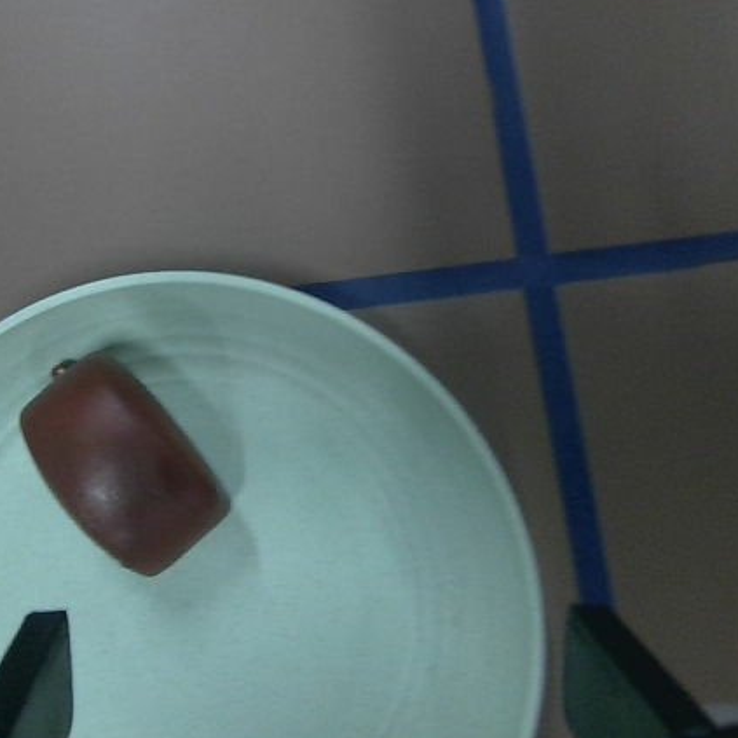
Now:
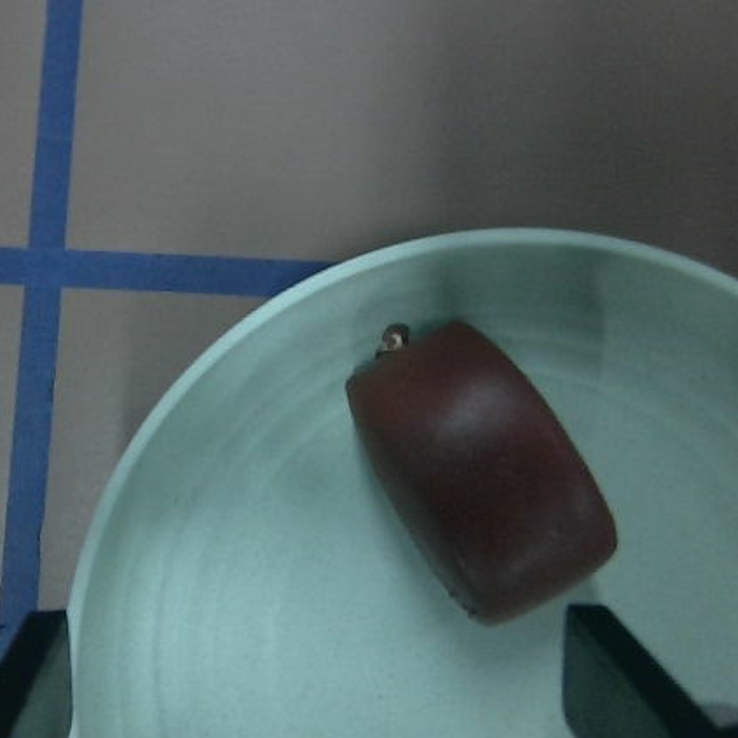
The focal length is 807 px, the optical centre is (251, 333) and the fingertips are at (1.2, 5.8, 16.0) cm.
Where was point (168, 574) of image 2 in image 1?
out of view
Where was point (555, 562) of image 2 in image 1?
[172, 523]
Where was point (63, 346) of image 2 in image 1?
out of view
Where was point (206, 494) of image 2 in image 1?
out of view
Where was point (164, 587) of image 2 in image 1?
out of view
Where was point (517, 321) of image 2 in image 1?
[158, 341]
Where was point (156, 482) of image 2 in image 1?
out of view
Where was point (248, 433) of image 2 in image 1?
out of view
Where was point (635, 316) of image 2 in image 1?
[237, 324]
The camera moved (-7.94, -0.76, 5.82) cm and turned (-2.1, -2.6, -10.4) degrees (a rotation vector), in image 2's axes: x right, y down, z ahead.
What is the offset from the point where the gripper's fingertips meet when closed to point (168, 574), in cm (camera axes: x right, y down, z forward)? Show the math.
Match in image 1: out of view, so can't triangulate
Depth ≈ 19.0 cm
Right of the camera = (x − centre x) × depth / focal length = (168 − 251) × 19.0 / 807 = -2.0 cm
Down from the camera = (y − centre y) × depth / focal length = (574 − 333) × 19.0 / 807 = 5.7 cm
Offset = (right, down, depth) − fingertips = (-2.0, 5.7, 19.0) − (1.2, 5.8, 16.0) = (-3.2, -0.1, 3.0) cm
Between the fingers? no
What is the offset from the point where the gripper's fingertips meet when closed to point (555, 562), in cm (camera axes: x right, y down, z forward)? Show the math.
Match in image 1: (172, 523)
Lens distortion: small
Corrected for the turn = (172, 523) rotated by (2.1, 2.6, 10.4) degrees = (179, 478)
Shift in x = 179 − 555 = -376 px
Pixels from centre = 179 − 251 = -72 px
Depth = (focal length × move right − pixels from centre × move ahead) / shift = (807 × (-7.94) − (-72) × 5.82) / (-376) = (-6407.58 − (-419.04)) / (-376) = -5988.54 / (-376) = 15.9 cm
Right of the camera = (x − centre x) × depth / focal length = (555 − 251) × 15.9 / 807 = 6.0 cm
Down from the camera = (y − centre y) × depth / focal length = (562 − 333) × 15.9 / 807 = 4.5 cm
Offset = (right, down, depth) − fingertips = (6.0, 4.5, 15.9) − (1.2, 5.8, 16.0) = (4.8, -1.3, -0.1) cm
Between the fingers? maybe
